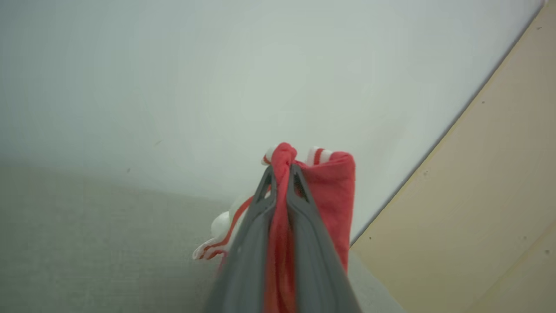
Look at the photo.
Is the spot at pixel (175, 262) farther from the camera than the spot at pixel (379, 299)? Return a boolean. false
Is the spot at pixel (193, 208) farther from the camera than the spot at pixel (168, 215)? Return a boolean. true
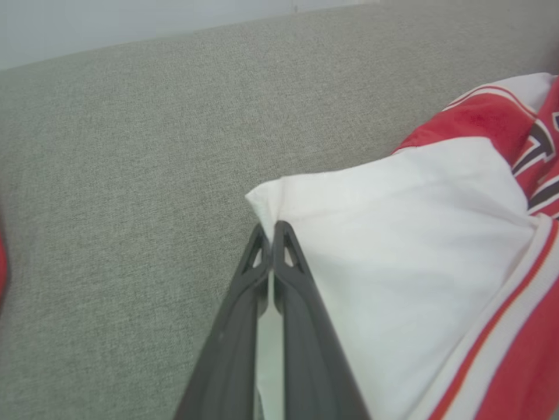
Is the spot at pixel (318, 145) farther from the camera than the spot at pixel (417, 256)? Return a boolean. true
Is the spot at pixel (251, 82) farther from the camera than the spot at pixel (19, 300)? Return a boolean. true
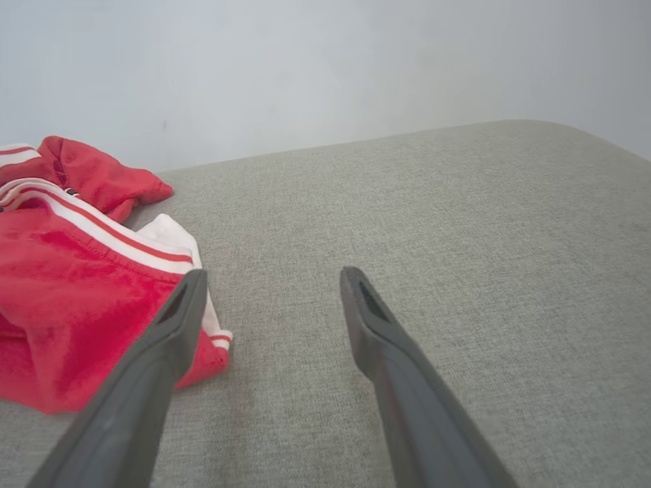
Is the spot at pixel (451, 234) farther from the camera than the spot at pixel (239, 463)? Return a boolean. true
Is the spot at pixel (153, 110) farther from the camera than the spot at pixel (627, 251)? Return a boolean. true
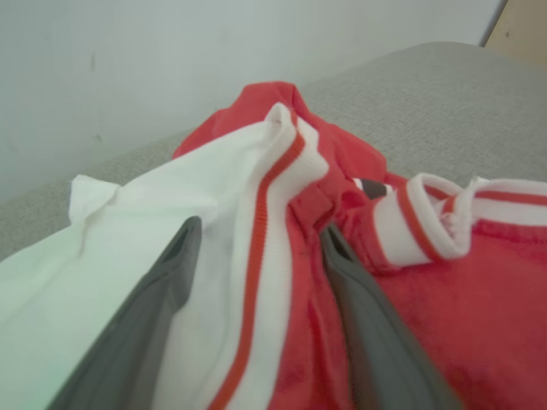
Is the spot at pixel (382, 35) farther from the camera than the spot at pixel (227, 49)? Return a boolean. true
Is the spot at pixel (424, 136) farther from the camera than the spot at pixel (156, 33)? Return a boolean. false
